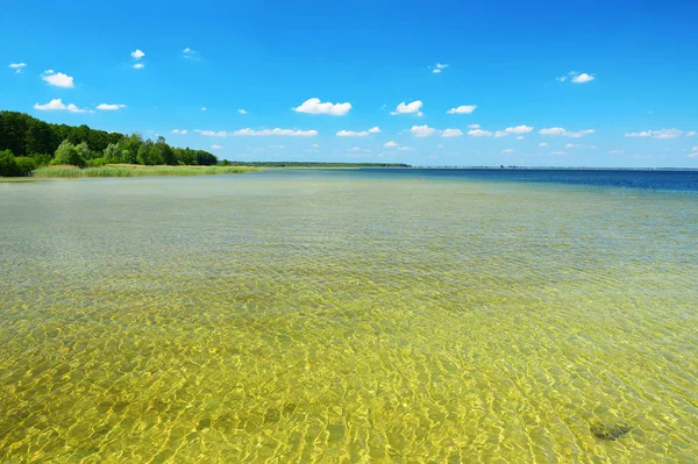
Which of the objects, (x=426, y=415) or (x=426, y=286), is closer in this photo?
(x=426, y=415)

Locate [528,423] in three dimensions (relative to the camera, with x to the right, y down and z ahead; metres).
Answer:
(2.85, 3.04, 6.69)

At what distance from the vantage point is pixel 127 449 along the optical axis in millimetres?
5992

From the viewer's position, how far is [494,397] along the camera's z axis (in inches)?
293

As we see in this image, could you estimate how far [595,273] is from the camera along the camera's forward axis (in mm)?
15547

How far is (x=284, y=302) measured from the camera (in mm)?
12102

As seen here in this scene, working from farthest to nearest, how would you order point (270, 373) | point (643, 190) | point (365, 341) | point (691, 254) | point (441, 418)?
point (643, 190) > point (691, 254) > point (365, 341) > point (270, 373) > point (441, 418)

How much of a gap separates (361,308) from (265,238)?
1197cm

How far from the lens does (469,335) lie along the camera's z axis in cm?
995

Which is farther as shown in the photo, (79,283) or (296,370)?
(79,283)

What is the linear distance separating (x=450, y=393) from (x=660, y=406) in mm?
3455

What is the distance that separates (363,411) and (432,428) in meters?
1.14

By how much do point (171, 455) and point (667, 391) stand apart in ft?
27.4

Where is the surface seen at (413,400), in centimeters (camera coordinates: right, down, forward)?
(112, 292, 731)

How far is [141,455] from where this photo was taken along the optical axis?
5.88m

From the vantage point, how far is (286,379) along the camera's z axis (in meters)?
7.91

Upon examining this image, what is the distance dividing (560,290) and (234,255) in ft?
41.9

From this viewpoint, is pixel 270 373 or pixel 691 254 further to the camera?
pixel 691 254

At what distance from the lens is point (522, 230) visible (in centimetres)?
2569

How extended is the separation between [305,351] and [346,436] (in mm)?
2843

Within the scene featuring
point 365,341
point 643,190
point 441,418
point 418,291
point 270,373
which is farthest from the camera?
point 643,190

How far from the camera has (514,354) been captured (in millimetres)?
9039

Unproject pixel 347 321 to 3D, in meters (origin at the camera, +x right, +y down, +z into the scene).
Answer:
(-0.04, 2.28, 10.77)
